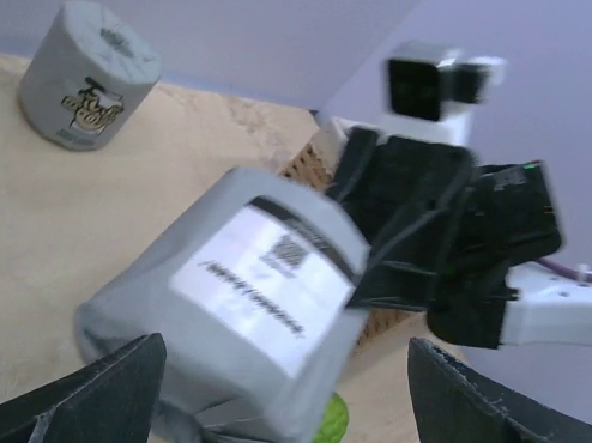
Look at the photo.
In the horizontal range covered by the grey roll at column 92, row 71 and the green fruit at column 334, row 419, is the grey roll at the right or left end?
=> left
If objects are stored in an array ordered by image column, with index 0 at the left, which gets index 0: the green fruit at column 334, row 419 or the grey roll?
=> the grey roll
